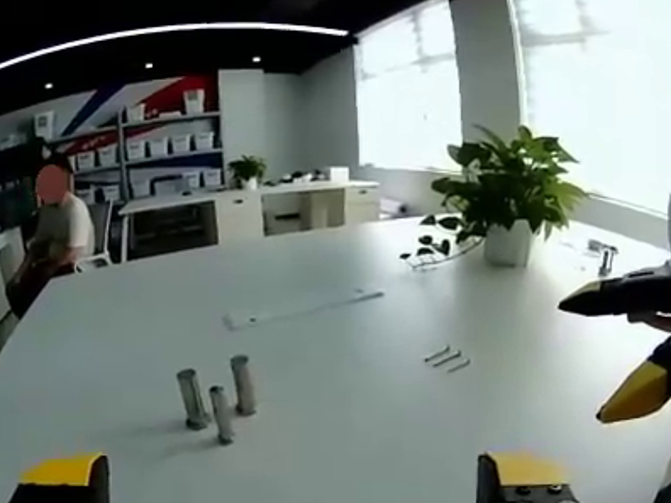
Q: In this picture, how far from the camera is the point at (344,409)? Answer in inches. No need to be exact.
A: I'd estimate 14 inches.
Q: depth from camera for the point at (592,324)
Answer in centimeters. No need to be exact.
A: About 54 centimeters from the camera.
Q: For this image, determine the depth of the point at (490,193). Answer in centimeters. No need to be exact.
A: 81 centimeters.
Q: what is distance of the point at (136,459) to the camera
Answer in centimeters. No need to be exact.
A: I'd estimate 26 centimeters.
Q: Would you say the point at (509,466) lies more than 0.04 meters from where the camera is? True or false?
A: true
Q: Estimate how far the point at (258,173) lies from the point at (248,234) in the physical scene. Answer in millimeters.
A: approx 746 millimeters
